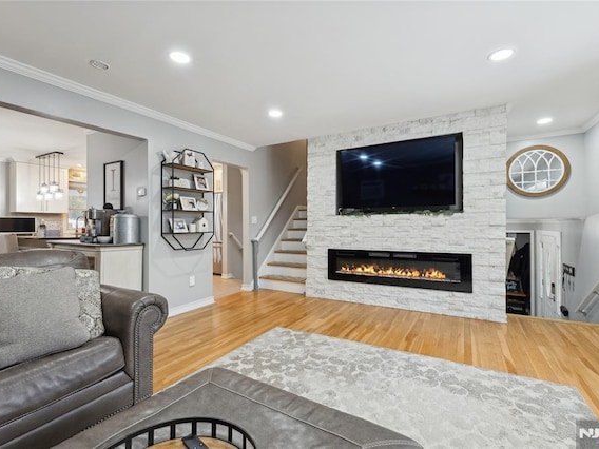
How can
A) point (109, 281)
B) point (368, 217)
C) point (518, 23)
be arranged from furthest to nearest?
point (368, 217), point (109, 281), point (518, 23)

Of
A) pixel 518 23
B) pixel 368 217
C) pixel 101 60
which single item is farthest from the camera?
pixel 368 217

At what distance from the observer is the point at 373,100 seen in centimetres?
316

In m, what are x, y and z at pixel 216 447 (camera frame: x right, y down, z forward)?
(-0.25, 0.69, 0.90)

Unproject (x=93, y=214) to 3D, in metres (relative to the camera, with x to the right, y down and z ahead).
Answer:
(-2.40, -0.12, 3.44)

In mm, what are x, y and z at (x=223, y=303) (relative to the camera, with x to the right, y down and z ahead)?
(-1110, 1145, 4257)

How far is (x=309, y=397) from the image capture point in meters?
1.88

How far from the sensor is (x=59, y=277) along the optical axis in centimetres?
161

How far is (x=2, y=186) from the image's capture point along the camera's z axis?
5.98 meters

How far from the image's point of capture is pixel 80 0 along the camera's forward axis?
1758 millimetres

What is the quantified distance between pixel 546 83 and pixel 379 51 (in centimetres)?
186

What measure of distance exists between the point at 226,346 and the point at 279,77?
99.2 inches

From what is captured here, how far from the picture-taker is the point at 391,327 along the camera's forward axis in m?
3.19

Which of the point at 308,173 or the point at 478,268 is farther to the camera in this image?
the point at 308,173

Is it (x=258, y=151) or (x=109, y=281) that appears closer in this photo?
(x=109, y=281)

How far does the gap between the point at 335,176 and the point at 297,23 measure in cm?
260

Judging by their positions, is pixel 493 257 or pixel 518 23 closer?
pixel 518 23

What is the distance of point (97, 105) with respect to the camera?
297 cm

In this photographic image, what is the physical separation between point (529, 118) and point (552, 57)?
5.84 ft

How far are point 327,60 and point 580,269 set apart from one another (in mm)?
4655

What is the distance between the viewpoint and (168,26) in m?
1.99

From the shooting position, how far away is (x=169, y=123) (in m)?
3.69

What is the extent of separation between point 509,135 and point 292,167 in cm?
392
